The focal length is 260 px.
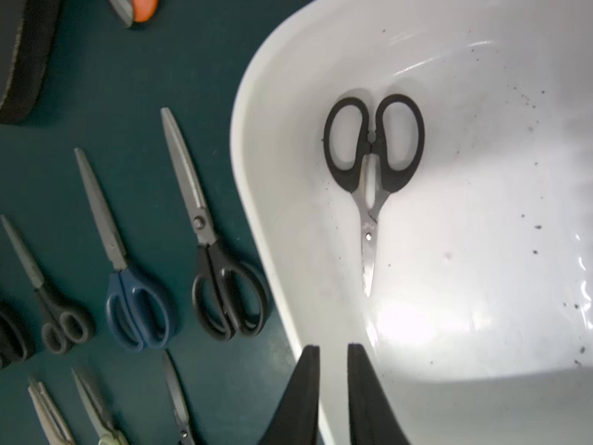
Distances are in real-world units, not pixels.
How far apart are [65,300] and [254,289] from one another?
217 millimetres

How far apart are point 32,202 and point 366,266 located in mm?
320

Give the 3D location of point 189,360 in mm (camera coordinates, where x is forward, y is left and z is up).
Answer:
(242, 95, -116)

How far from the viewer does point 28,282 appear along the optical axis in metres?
0.30

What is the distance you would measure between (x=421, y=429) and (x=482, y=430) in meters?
0.03

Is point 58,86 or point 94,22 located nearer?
point 94,22

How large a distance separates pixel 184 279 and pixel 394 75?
0.695 ft

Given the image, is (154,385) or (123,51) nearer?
(123,51)

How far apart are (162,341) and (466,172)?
269 mm

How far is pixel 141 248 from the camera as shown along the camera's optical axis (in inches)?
9.30

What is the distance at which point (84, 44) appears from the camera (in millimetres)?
218

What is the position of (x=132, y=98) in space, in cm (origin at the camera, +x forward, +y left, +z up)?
(21.2, 12.6, 9.0)

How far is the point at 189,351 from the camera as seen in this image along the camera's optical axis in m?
0.24

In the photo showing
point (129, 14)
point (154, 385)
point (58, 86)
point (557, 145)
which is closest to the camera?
point (557, 145)

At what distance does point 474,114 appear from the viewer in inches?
5.21

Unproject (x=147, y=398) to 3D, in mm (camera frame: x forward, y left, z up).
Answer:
(270, 145, -161)

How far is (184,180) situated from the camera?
0.20 m

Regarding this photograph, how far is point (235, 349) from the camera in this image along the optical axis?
22.2 centimetres

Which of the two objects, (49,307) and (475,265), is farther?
(49,307)

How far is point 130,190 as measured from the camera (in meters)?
0.23

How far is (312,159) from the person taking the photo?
0.545 ft

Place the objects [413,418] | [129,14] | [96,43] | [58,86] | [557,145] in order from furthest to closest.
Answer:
[58,86] > [96,43] > [129,14] > [413,418] > [557,145]

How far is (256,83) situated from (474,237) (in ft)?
0.47
